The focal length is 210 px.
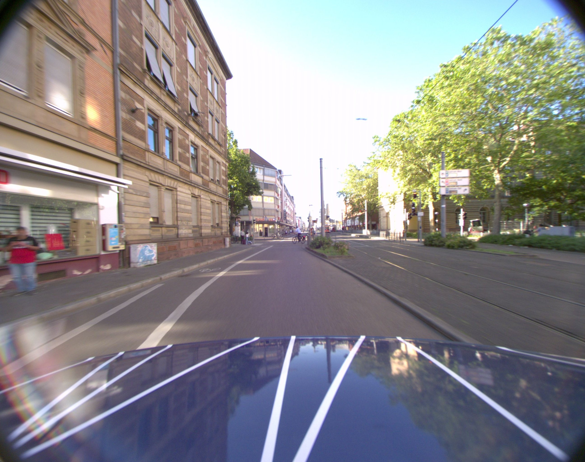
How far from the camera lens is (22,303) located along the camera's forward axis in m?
4.92

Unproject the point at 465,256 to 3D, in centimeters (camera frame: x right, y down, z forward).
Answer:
(805, 111, 965)

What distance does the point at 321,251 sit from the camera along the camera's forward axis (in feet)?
39.1

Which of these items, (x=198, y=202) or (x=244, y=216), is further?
(x=244, y=216)

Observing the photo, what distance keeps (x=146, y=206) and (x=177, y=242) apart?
286cm

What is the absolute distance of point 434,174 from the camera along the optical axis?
24670 mm

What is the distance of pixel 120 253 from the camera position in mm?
8470

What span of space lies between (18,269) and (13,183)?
2.36 m

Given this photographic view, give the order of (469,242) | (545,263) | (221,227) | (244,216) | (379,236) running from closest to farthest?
(545,263) < (469,242) < (221,227) < (379,236) < (244,216)

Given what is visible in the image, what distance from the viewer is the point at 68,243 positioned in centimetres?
758

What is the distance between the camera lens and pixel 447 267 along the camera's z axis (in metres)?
7.39

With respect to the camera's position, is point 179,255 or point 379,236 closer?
point 179,255

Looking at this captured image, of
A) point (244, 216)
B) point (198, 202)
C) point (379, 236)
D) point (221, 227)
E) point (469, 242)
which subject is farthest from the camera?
point (244, 216)

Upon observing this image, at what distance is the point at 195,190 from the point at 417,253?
14331 mm

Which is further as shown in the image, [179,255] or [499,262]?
[179,255]

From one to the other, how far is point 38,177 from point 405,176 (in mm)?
32845

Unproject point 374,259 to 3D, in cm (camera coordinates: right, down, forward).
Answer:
(375, 120, 950)

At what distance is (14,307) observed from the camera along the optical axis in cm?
474

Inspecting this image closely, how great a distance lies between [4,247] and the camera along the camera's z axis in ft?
16.2

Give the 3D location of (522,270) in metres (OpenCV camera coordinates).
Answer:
(7.36, 1.20, 6.61)

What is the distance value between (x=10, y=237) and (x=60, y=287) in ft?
6.48

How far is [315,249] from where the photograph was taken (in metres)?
13.2

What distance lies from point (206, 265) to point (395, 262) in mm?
8923
